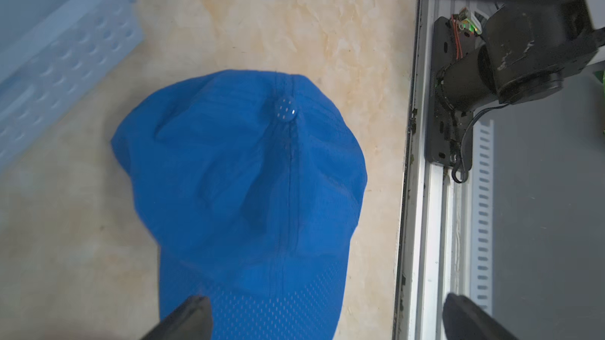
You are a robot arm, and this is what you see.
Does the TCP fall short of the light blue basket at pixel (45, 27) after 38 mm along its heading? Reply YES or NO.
YES
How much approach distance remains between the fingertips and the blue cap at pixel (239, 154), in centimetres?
8.2 cm
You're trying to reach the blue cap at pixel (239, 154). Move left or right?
Left
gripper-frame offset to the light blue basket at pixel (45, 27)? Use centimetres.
14.9 cm to the left; 8.6 cm up; 9.1 cm forward
